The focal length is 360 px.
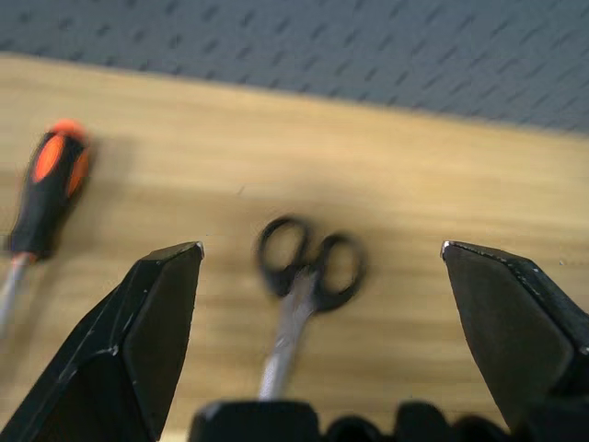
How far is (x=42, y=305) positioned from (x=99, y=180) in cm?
7.9

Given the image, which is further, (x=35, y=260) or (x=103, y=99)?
(x=103, y=99)

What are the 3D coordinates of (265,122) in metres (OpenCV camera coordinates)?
(-0.021, -0.074, 0.269)

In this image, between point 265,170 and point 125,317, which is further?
point 265,170

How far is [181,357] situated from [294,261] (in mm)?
128

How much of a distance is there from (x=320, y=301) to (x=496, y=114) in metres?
0.22

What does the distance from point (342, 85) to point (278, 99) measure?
0.165ft

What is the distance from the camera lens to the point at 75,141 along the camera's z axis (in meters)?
0.21

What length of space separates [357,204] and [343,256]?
1.59 inches

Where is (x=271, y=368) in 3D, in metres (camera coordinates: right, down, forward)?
(-0.011, 0.073, 0.184)

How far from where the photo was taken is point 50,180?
7.88 inches

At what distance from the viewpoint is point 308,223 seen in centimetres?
23.0

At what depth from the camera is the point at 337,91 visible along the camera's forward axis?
0.28m

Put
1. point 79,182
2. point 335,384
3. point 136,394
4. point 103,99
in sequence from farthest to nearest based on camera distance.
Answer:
point 103,99
point 79,182
point 335,384
point 136,394

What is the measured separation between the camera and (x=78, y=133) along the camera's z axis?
21.8cm

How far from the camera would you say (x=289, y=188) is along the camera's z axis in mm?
243

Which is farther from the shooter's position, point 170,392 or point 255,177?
point 255,177

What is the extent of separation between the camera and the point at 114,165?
9.02 inches

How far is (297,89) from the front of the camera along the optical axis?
0.924ft

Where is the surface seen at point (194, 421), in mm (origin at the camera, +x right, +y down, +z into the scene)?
(-13, 27, 49)

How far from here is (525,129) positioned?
0.31 metres

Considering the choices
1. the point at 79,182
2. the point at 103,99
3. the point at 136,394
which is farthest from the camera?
the point at 103,99

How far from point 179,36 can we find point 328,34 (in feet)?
0.33
